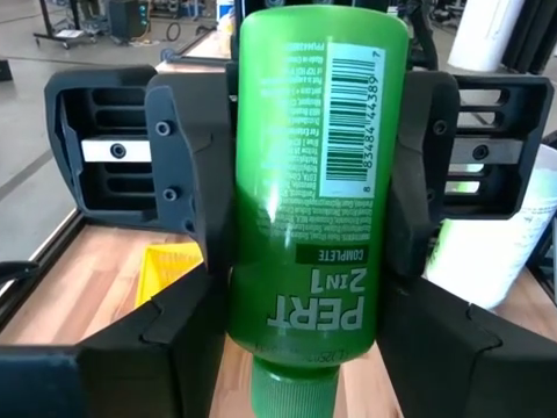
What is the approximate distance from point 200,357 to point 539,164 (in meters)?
0.477

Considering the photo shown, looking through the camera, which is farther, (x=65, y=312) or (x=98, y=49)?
(x=98, y=49)

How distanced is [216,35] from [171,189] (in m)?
2.228

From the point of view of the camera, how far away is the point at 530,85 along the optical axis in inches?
5.68

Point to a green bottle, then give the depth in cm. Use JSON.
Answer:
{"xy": [303, 199], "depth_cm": 8.1}

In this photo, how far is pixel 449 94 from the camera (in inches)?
5.32

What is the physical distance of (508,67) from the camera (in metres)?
5.275

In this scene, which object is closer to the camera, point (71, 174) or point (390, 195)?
point (390, 195)

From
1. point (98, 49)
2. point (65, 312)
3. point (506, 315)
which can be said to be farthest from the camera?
point (98, 49)

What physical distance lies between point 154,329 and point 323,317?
0.124 ft

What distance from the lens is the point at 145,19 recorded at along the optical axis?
17.100 ft

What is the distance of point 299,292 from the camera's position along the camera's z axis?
0.274 feet

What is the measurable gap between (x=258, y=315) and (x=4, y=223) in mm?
2339

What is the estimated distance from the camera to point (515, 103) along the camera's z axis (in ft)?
0.498

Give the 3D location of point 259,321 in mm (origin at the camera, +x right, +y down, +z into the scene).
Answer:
(-5, 26, 87)

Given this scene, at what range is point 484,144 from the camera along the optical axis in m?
0.152

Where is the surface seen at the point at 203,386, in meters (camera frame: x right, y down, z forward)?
(-0.016, 0.037, 0.077)

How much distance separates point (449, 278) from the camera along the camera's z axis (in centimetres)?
52.9
